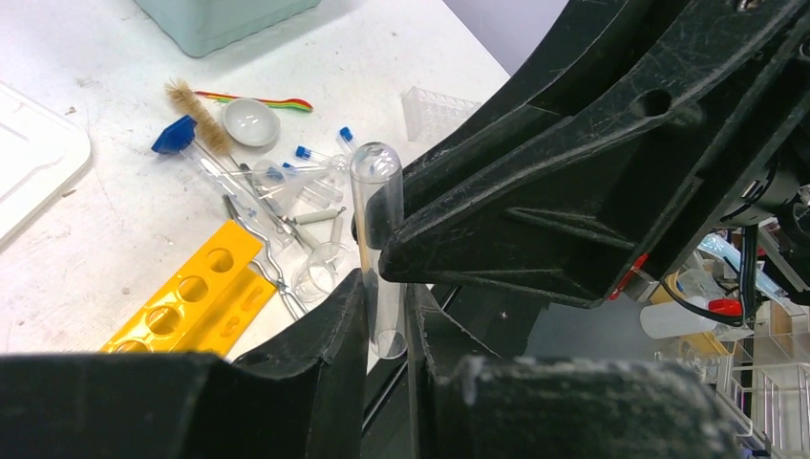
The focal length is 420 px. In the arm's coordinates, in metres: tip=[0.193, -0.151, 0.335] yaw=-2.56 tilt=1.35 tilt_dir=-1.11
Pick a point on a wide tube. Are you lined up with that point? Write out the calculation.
Wide tube: at (375, 166)
Spot straight below the gripper: (388, 281)
Error right in the picture ≈ -0.029 m
Error up in the picture ≈ 0.011 m
Picture right, in the arm's axes = (cos(yaw), sin(yaw)) = (cos(-2.56), sin(-2.56)) = (-0.836, -0.549)
Picture up, in the arm's axes = (-sin(yaw), cos(yaw)) = (0.549, -0.836)
Move = error right × picture right + error up × picture up = -0.029 × (-0.836, -0.549) + 0.011 × (0.549, -0.836) = (0.030, 0.007) m
Goal = tip + move = (0.193, -0.151) + (0.030, 0.007) = (0.223, -0.144) m
Length of the move = √(0.030² + 0.007²) = 0.031 m
Lined up (within 0.02 m)? 0.031 ≥ 0.02, so no
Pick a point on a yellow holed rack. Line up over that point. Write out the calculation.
Yellow holed rack: at (195, 317)
Spot straight below the gripper: (388, 281)
Error right in the picture ≈ -0.053 m
Error up in the picture ≈ 0.028 m (measured parallel to the ground, though from here the point appears below the landing spot)
Picture right, in the arm's axes = (cos(yaw), sin(yaw)) = (cos(-2.56), sin(-2.56)) = (-0.836, -0.549)
Picture up, in the arm's axes = (-sin(yaw), cos(yaw)) = (0.549, -0.836)
Move = error right × picture right + error up × picture up = -0.053 × (-0.836, -0.549) + 0.028 × (0.549, -0.836) = (0.060, 0.006) m
Goal = tip + move = (0.193, -0.151) + (0.060, 0.006) = (0.253, -0.145) m
Length of the move = √(0.060² + 0.006²) = 0.060 m
Lined up before the move (within 0.02 m)? 0.060 ≥ 0.02, so no
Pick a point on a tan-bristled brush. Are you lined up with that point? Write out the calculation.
Tan-bristled brush: at (215, 138)
Spot straight below the gripper: (388, 281)
Error right in the picture ≈ -0.073 m
Error up in the picture ≈ 0.246 m
Picture right, in the arm's axes = (cos(yaw), sin(yaw)) = (cos(-2.56), sin(-2.56)) = (-0.836, -0.549)
Picture up, in the arm's axes = (-sin(yaw), cos(yaw)) = (0.549, -0.836)
Move = error right × picture right + error up × picture up = -0.073 × (-0.836, -0.549) + 0.246 × (0.549, -0.836) = (0.196, -0.166) m
Goal = tip + move = (0.193, -0.151) + (0.196, -0.166) = (0.389, -0.317) m
Length of the move = √(0.196² + (-0.166)²) = 0.257 m
Lined up (within 0.02 m)? 0.257 ≥ 0.02, so no
